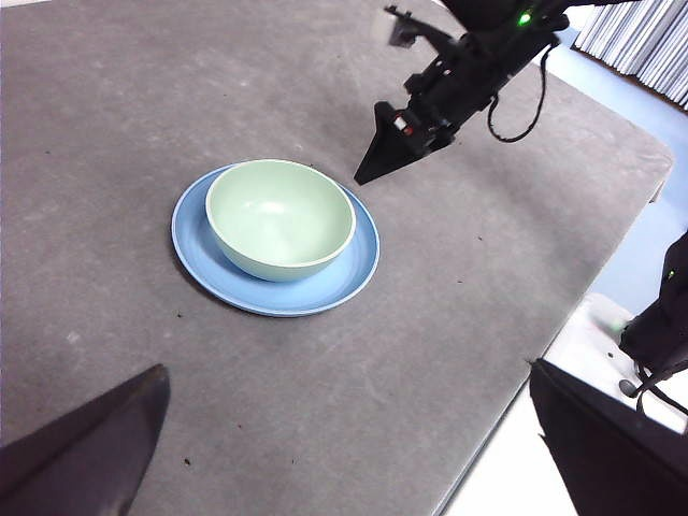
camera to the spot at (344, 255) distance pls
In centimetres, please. 50 centimetres
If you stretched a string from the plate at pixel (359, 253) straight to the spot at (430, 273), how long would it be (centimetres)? 8 centimetres
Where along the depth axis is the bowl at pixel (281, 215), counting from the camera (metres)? 0.51 metres
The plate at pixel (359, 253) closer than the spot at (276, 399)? no
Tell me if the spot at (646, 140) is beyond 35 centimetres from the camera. yes
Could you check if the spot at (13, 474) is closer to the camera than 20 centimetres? yes
